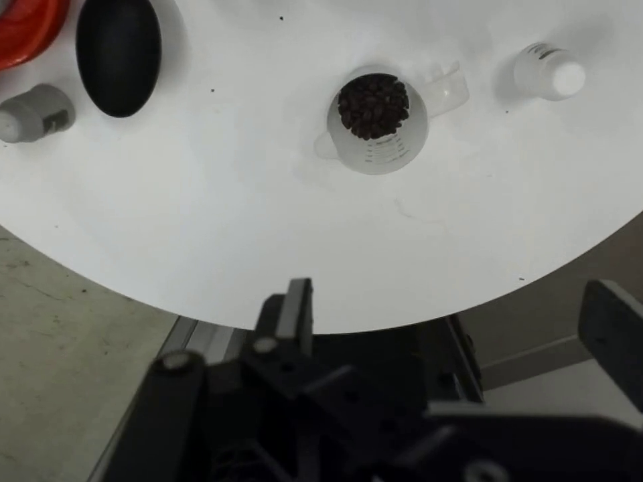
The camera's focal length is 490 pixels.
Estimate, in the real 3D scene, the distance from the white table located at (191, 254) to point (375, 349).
41.9 cm.
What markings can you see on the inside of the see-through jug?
It has rows of small measuring lines and figures on its wall.
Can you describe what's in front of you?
I'm looking down at a white table with a curved edge, where a translucent jug holds some dark, bean-like pieces. A black oval object, a grey-capped item and part of something red are towards the left, and a small white bottle-like item is on the right. Dark gripper parts fill the bottom of the view, with some floor visible beyond the table.
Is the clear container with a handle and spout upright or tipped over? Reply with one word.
Upright
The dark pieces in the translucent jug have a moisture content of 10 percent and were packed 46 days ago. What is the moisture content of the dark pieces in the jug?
Their moisture content is 10 percent.
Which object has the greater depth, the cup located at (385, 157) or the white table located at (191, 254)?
The white table.
